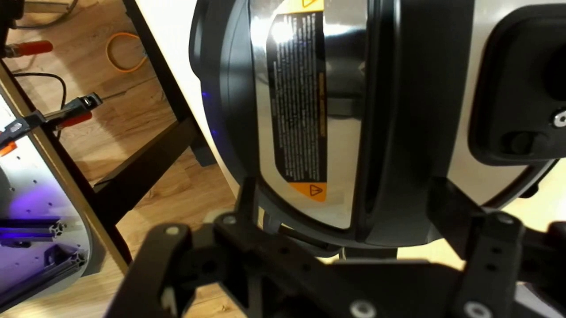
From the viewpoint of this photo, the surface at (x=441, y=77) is 15 centimeters away.
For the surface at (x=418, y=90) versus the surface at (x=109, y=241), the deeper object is the surface at (x=109, y=241).
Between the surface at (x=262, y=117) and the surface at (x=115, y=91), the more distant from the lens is the surface at (x=115, y=91).
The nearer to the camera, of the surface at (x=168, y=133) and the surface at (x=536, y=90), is the surface at (x=536, y=90).
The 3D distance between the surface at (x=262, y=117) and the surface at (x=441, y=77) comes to 9 centimeters.
